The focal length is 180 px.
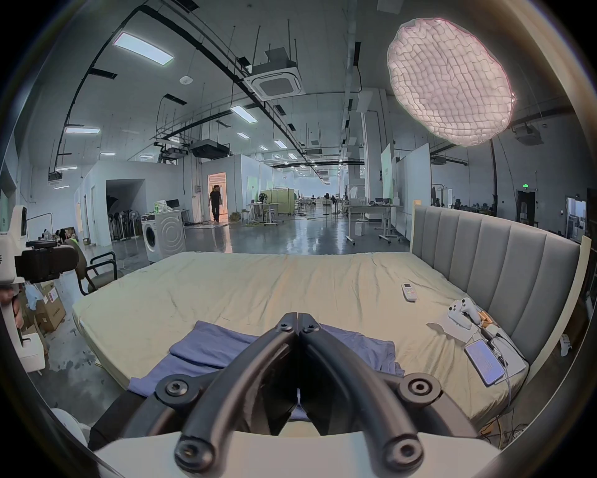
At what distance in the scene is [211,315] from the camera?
573mm

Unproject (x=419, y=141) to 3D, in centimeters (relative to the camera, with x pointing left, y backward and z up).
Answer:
(-515.3, -564.3, 419.1)

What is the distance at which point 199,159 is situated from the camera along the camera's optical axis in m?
6.983

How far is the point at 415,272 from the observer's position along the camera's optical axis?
0.818 meters

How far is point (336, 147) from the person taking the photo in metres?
7.440

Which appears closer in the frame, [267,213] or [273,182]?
[267,213]

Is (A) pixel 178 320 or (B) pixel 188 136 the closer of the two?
(A) pixel 178 320

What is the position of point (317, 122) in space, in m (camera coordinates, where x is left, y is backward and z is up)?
(-0.866, -7.096, 5.442)

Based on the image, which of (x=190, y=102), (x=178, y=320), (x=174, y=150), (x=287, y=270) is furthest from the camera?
(x=174, y=150)

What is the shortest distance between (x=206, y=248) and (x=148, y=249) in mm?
1301

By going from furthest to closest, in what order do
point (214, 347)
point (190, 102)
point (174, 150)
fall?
point (174, 150), point (190, 102), point (214, 347)

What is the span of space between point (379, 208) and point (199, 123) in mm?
5849

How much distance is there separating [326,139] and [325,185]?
2.486 meters

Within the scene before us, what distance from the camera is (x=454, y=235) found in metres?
0.641

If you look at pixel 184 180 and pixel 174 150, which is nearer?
pixel 174 150

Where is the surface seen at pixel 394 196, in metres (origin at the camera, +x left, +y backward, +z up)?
(-2.152, -3.522, 0.957)

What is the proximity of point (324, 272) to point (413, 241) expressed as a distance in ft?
2.388

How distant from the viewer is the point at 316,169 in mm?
7292

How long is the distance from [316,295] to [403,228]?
3.616 metres

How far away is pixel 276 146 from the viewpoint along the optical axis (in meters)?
7.521

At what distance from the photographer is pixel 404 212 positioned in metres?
3.385

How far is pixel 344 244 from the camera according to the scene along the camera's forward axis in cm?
332.1

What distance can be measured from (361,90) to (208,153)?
6270 mm
